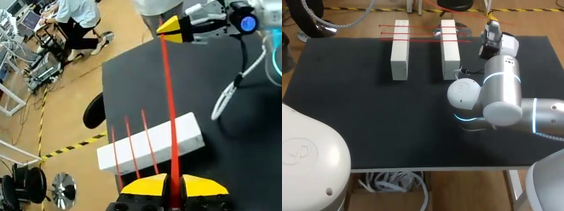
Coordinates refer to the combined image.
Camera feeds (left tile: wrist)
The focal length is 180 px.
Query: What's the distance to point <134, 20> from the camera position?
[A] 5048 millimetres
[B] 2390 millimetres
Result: B
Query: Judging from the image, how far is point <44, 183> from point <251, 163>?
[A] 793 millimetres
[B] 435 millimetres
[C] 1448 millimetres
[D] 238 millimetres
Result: C
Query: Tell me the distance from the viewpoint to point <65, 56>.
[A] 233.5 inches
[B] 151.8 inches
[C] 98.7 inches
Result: C
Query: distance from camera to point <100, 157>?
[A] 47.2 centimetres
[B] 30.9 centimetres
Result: A
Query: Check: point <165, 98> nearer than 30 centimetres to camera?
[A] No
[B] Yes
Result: A
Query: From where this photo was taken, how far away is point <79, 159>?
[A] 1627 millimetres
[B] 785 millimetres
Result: A
